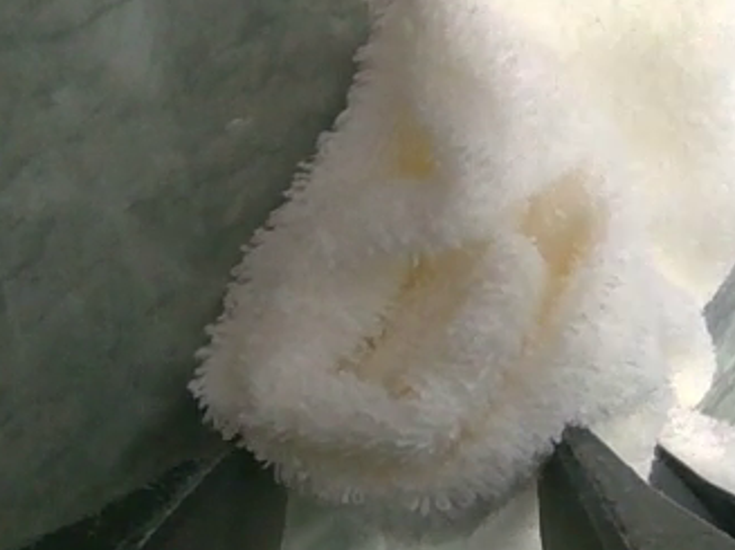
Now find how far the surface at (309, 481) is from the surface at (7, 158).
5.8 cm.
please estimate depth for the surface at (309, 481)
13.3 cm.
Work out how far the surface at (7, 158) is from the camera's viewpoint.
10.3 cm.
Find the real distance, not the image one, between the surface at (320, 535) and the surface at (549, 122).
9.1 cm.
